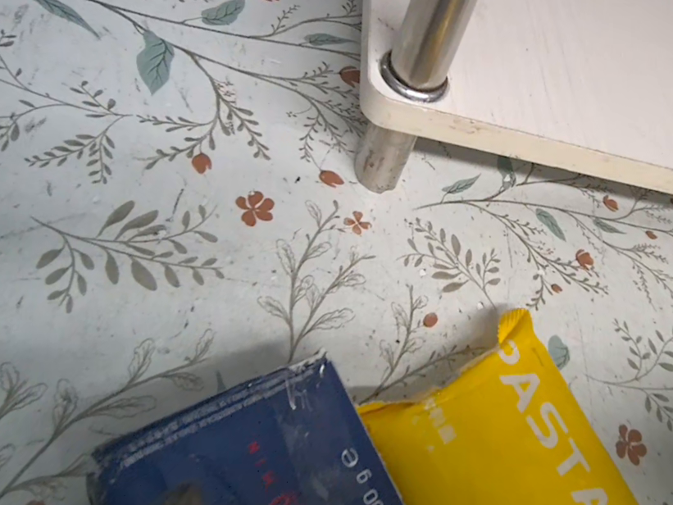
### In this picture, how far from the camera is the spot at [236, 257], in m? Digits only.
0.249

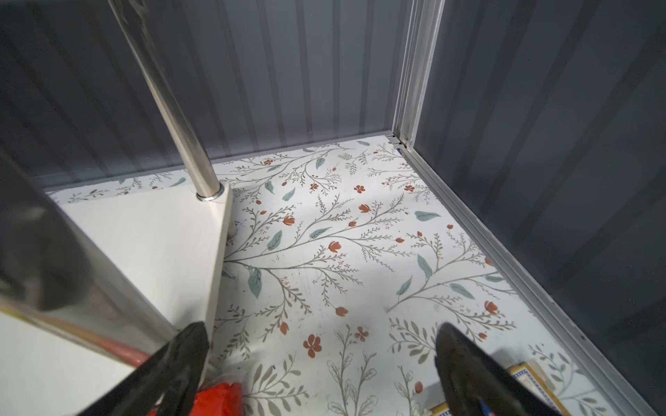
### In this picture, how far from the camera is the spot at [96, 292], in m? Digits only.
0.097

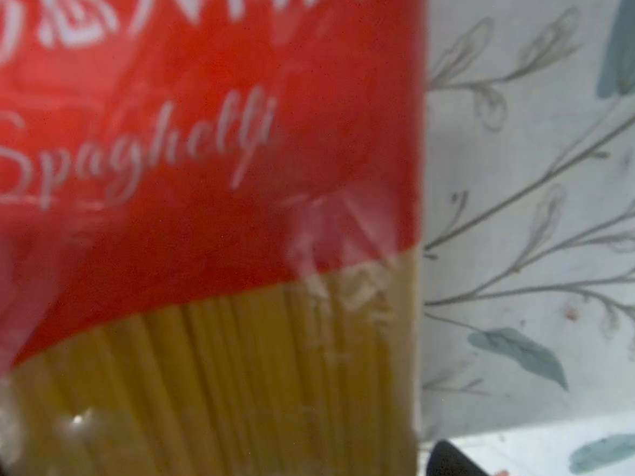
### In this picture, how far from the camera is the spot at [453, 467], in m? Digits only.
0.091

